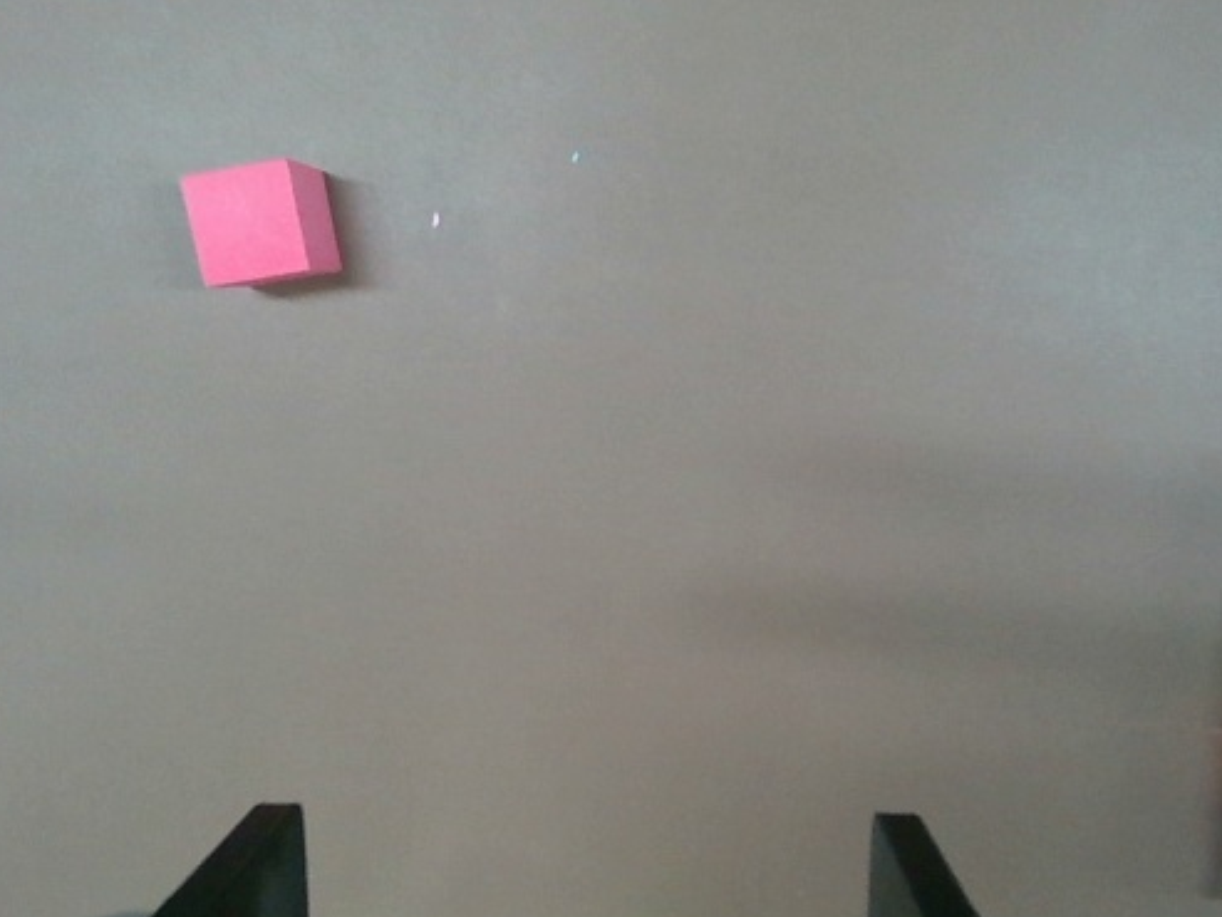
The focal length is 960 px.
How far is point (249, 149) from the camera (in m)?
0.564
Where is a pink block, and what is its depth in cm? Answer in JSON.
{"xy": [259, 216], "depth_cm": 51.6}
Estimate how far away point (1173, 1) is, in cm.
55.0
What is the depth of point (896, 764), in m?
0.648
